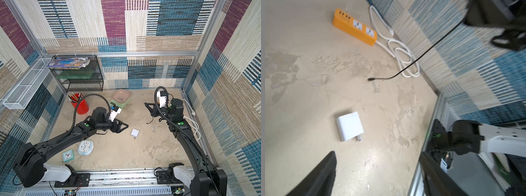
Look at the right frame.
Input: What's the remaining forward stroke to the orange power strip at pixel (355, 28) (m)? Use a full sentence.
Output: In the pointing direction, the distance still to close between the jaws and the orange power strip at pixel (355, 28) is 0.382 metres.
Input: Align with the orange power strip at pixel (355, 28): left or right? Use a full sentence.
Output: To grasp the orange power strip at pixel (355, 28), the jaws have to slide left.
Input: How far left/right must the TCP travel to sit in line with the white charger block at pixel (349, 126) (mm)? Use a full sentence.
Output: The horizontal offset in the image from the tool tip to the white charger block at pixel (349, 126) is 69 millimetres to the left.
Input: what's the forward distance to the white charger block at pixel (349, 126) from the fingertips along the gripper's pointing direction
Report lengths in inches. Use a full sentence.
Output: The axial distance from the jaws to the white charger block at pixel (349, 126) is 5.3 inches.
